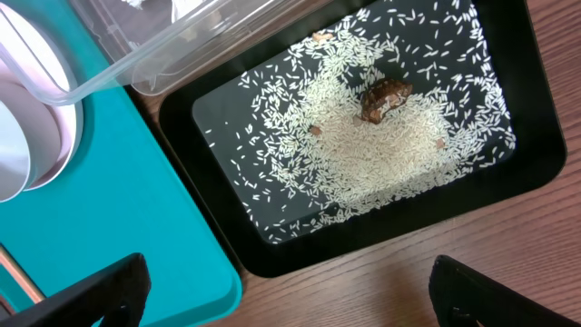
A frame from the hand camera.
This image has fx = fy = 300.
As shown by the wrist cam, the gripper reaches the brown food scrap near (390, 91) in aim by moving up.
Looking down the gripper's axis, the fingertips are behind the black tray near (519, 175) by 141 mm.
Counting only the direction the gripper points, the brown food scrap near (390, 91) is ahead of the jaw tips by 154 mm.
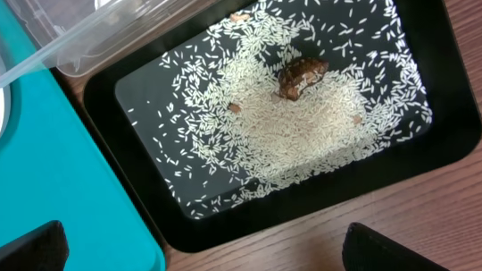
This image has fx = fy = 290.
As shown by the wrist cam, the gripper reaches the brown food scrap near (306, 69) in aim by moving up.
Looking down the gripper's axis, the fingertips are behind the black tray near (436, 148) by 139 mm.
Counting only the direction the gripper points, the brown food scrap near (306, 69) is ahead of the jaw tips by 156 mm.
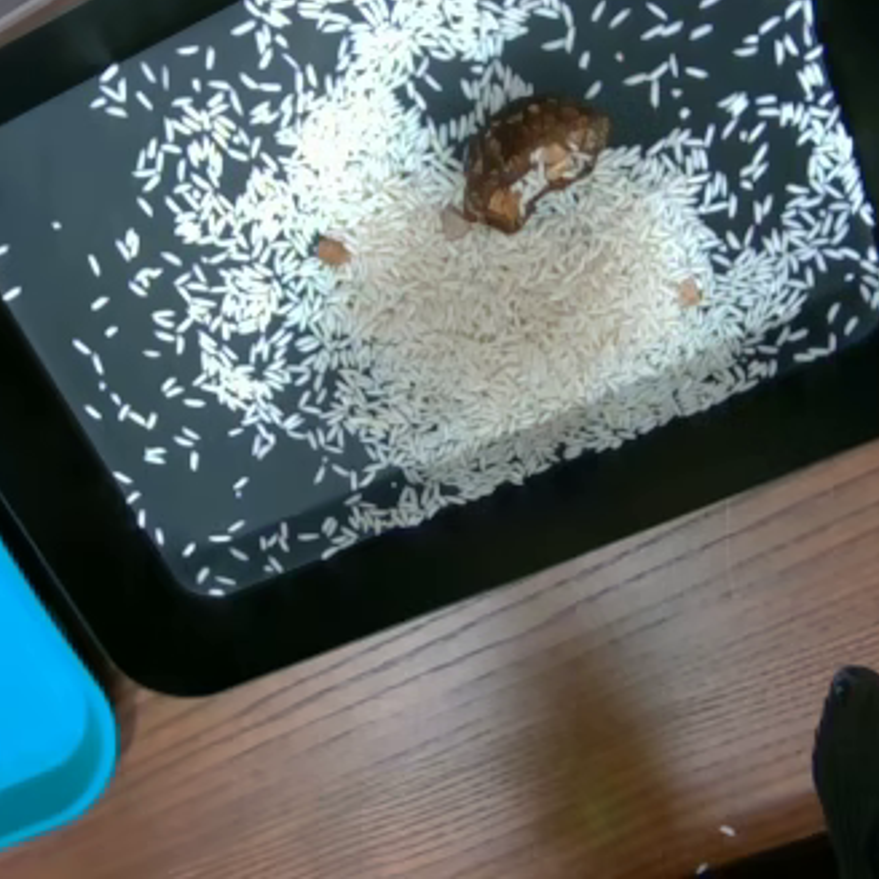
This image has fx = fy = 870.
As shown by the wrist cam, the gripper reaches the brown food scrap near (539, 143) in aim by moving up.
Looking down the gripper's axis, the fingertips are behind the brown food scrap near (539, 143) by 165 mm.
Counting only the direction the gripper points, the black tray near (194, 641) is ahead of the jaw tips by 155 mm.
